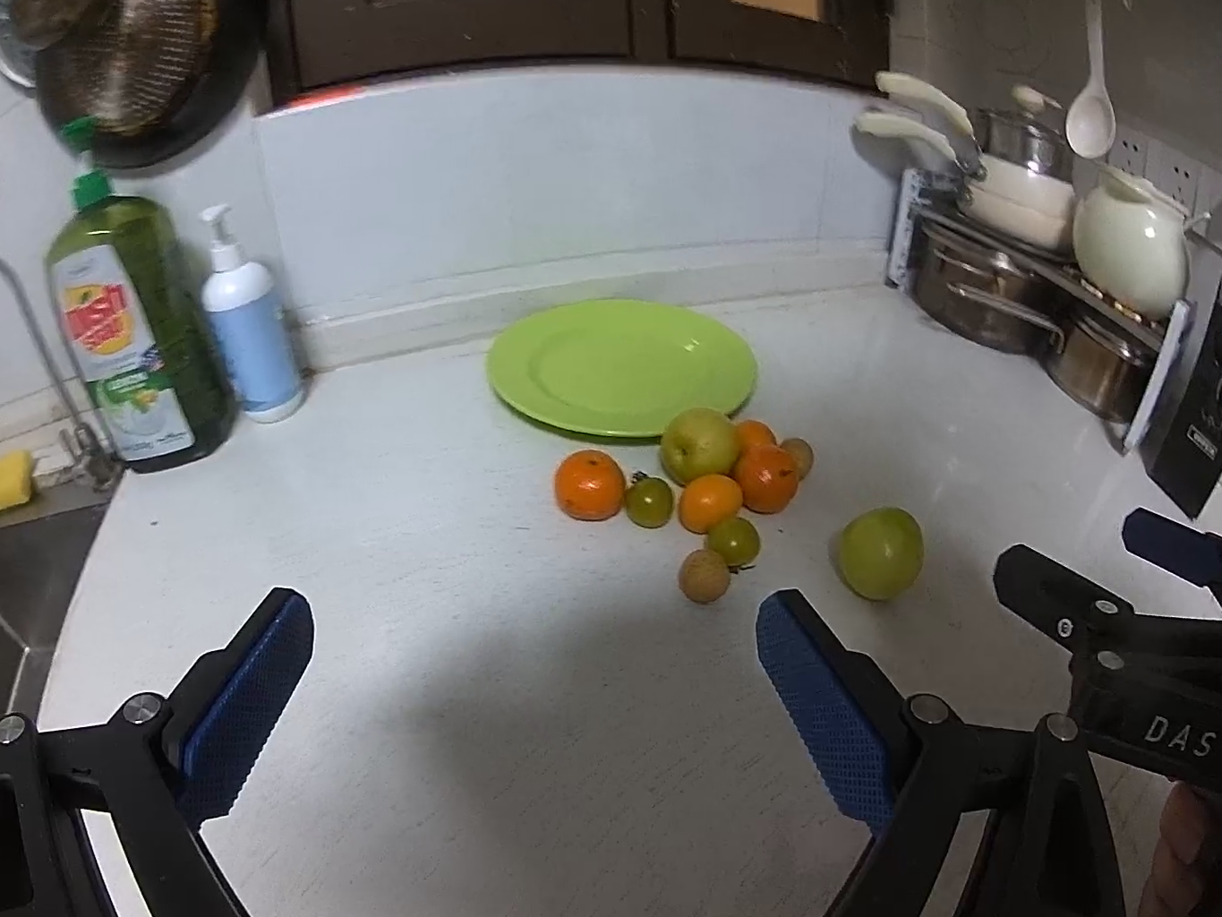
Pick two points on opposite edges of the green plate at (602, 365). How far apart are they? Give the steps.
Physical size ≈ 21.6 cm
Edge pixels: (487, 360), (756, 375)
Size in the image = √((756 − 487)² + (375 − 360)²) = 269 px
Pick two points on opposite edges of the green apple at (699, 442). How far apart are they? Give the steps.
Physical size ≈ 4.8 cm
Edge pixels: (661, 453), (736, 433)
Size in the image = √((736 − 661)² + (453 − 433)²) = 78 px
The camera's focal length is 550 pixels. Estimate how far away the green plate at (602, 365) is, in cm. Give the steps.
Distance from the camera = focal length × physical size ÷ size in the image = 550 × 21.6 ÷ 269 = 44.2 cm
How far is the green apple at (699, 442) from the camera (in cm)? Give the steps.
Distance from the camera = focal length × physical size ÷ size in the image = 550 × 4.8 ÷ 78 = 33.8 cm
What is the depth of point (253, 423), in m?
0.434
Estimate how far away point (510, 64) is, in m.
0.442
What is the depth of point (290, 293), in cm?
46.0
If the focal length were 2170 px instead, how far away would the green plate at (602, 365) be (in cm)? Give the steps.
Distance from the camera = focal length × physical size ÷ size in the image = 2170 × 21.6 ÷ 269 = 174.2 cm
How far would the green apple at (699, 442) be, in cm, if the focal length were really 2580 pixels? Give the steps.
Distance from the camera = focal length × physical size ÷ size in the image = 2580 × 4.8 ÷ 78 = 158.8 cm
